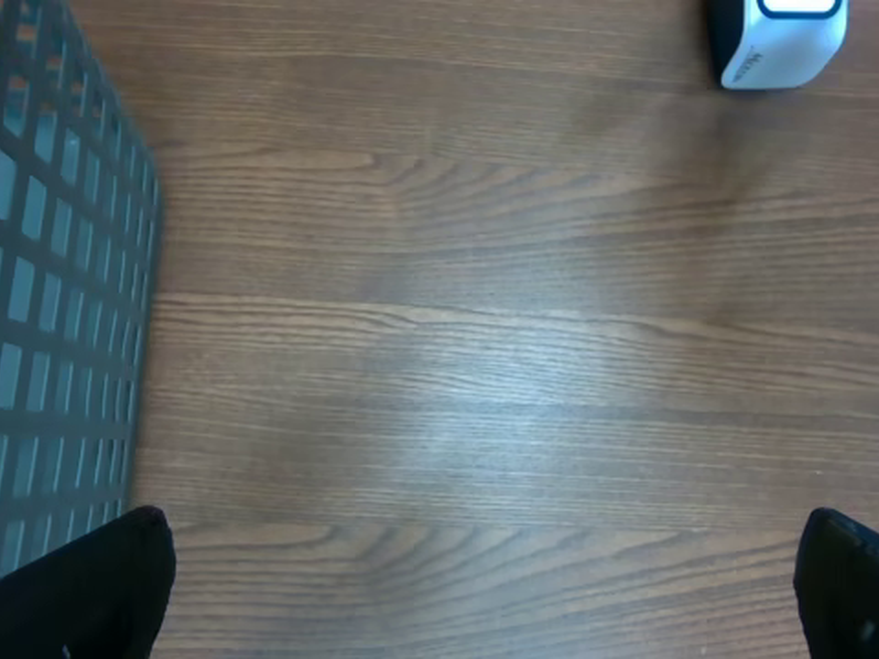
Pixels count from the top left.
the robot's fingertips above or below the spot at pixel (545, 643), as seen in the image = above
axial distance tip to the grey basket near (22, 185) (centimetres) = 17.6
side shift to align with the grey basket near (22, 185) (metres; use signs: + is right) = -0.189
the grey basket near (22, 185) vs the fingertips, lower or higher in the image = higher
